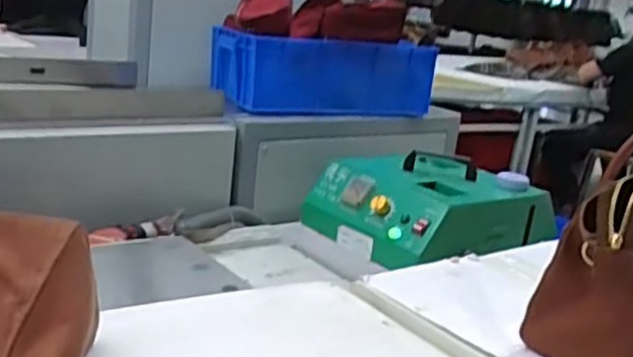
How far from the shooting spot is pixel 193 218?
1.249 m

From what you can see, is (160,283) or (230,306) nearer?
(230,306)

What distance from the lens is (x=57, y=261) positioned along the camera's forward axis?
1.894 feet

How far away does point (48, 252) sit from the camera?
1.896 feet

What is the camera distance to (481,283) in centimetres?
92.5

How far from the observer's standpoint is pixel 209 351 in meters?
0.668

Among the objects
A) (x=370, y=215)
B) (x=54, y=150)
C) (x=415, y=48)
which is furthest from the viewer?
(x=415, y=48)

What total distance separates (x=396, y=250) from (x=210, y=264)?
37.6 cm

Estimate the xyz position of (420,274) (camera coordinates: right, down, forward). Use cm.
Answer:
(13.3, 12.4, 93.2)

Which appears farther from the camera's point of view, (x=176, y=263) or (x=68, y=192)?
(x=68, y=192)

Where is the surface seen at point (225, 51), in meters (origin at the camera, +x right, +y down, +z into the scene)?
(-0.210, -0.293, 1.660)

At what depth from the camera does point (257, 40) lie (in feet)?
5.041

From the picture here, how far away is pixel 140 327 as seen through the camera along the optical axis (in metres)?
0.705

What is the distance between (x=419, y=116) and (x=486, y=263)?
2.670ft

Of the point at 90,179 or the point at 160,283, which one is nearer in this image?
the point at 160,283

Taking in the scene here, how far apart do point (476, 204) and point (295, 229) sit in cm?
37.5

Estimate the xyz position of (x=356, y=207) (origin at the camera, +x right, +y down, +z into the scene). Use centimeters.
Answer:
(7.1, 5.1, 127.5)

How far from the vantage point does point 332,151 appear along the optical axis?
1.573 m

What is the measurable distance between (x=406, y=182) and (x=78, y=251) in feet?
2.767

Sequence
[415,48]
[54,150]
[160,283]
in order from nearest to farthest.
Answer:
[160,283], [54,150], [415,48]

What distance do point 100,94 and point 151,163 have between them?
19.8cm

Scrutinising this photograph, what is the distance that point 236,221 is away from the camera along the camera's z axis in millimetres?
1357

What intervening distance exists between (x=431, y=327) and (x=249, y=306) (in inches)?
7.91
